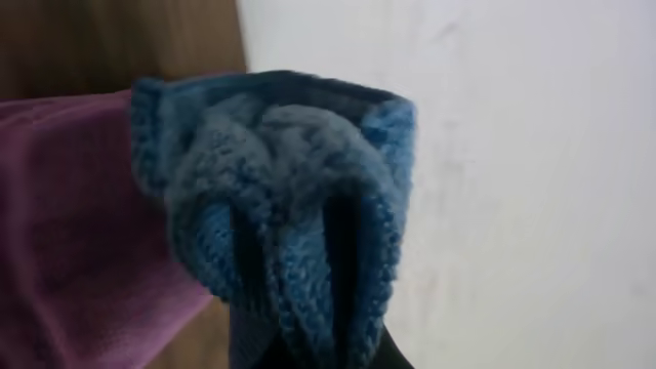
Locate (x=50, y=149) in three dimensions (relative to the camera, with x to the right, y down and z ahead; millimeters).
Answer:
(-89, -11, 104)

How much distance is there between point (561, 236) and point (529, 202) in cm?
5.1

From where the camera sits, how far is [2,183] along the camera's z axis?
3.87 inches

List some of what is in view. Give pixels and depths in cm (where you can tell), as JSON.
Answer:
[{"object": "white wall", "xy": [533, 154], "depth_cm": 27.8}, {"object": "blue cloth", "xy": [287, 205]}, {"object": "purple cloth", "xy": [71, 226], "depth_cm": 11.2}]

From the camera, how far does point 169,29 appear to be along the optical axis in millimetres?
184

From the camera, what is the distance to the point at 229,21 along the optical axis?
0.227m

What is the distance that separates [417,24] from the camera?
24.2cm

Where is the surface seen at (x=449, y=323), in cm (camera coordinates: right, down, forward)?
(13.0, 15.2, 36.3)

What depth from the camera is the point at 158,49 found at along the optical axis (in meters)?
0.180

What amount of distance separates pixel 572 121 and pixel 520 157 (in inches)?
1.81

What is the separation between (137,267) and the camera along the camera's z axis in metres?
0.129

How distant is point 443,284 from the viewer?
0.340 m

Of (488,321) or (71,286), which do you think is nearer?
(71,286)

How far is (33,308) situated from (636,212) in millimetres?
414

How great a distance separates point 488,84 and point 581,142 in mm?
96

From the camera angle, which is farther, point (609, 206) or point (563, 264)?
point (563, 264)

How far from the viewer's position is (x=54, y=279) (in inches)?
4.34

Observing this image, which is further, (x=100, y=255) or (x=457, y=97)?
(x=457, y=97)
